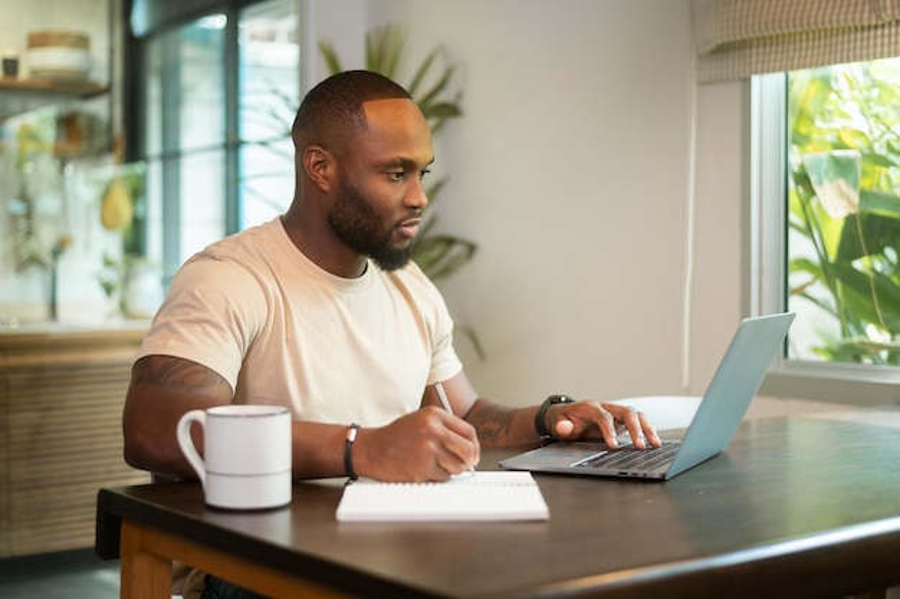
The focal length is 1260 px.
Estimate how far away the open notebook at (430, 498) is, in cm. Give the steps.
Edges: (340, 499), (542, 495)
Real span ≈ 22.4 cm
Apparent span = √((542 − 340)² + (499 − 495)²) = 202 px
Depth = focal length × real span / apparent span = 1260 × 22.4 / 202 = 139.7 cm
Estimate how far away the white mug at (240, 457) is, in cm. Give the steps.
Edges: (178, 443), (291, 443)
Real span ≈ 12.7 cm
Apparent span = 291 − 178 = 113 px
Depth = focal length × real span / apparent span = 1260 × 12.7 / 113 = 141.6 cm
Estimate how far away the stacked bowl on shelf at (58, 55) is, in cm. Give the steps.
Edges: (26, 55), (89, 55)
Real span ≈ 18.6 cm
Apparent span = 89 − 26 = 63 px
Depth = focal length × real span / apparent span = 1260 × 18.6 / 63 = 372.0 cm
